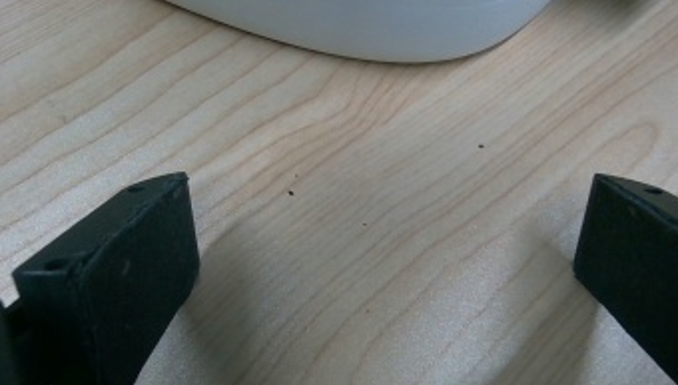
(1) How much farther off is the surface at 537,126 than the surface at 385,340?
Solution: 0.023m
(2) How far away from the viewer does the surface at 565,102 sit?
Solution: 0.118m
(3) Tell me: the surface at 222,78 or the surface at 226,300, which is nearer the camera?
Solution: the surface at 226,300
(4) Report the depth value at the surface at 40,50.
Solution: 0.130m
